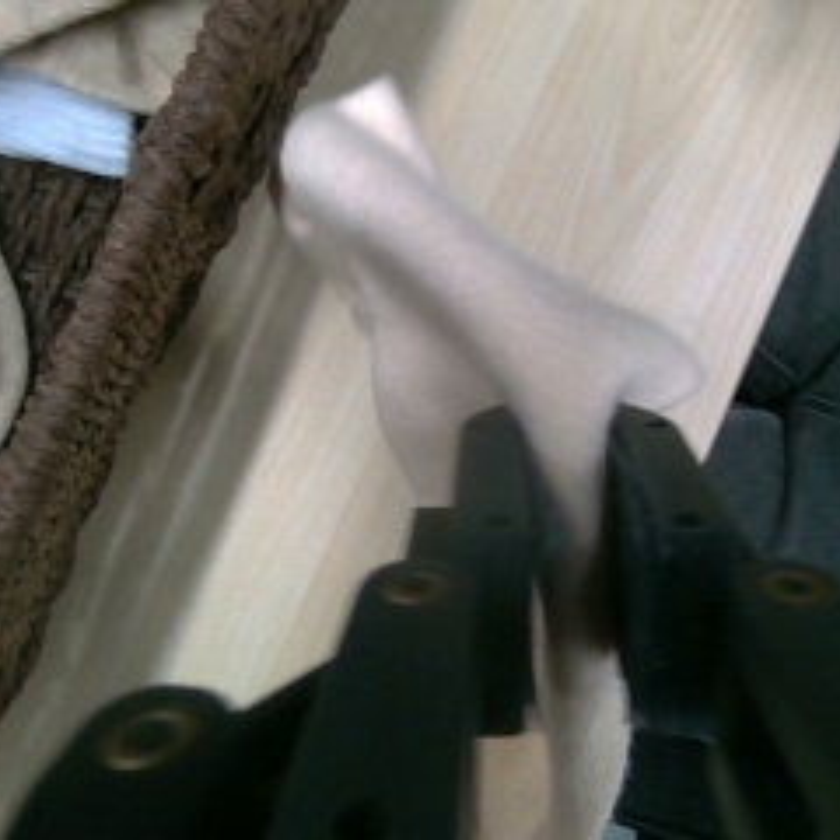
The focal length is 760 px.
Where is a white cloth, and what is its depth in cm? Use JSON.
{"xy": [22, 113], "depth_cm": 18.4}
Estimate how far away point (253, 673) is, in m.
0.220
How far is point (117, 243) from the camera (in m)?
0.107
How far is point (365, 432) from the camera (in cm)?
22.7
